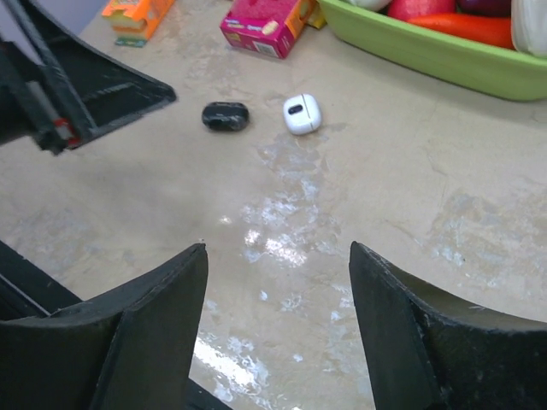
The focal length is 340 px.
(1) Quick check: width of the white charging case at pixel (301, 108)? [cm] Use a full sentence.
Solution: Edge to edge, the white charging case at pixel (301, 108) spans 4.4 cm.
